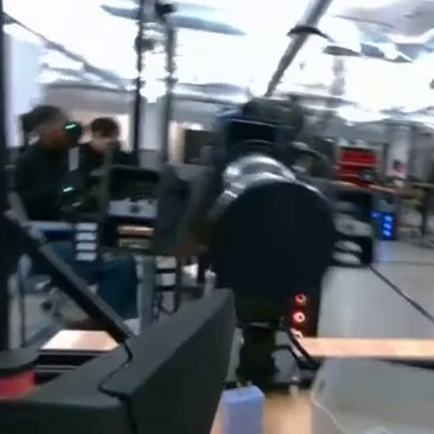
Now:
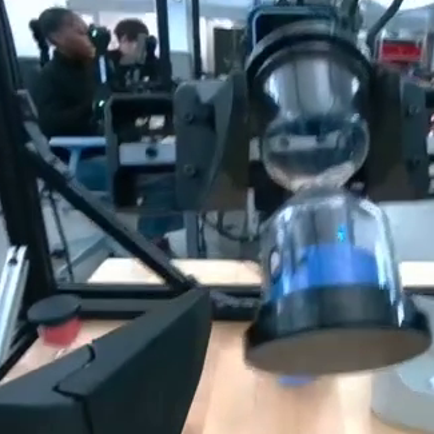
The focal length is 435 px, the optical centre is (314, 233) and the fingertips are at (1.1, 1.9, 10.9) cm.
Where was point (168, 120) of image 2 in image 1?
[153, 187]
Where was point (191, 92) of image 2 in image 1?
[172, 171]
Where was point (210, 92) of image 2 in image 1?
[187, 172]
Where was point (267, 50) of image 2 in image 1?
[232, 147]
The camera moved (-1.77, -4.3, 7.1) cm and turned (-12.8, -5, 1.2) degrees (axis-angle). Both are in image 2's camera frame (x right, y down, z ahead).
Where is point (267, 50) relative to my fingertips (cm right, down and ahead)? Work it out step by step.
Match in image 1: (232, 147)
Lens distortion: small
With the camera's turn undone = (232, 147) rotated by (12.8, 5, -1.2) degrees = (263, 43)
Parallax in y = 43 - 50 = -7 px, too small to triangulate
Depth ~ 14.8 cm
Right of the camera = (x - centre x) * depth / focal length = (267 - 314) * 14.8 / 435 = -1.6 cm
Down from the camera = (y - centre y) * depth / focal length = (50 - 233) * 14.8 / 435 = -6.2 cm
Offset = (right, down, depth) - fingertips = (-1.6, -6.2, 14.8) - (1.1, 1.9, 10.9) = (-2.7, -8.1, 3.9) cm
Between the fingers? no
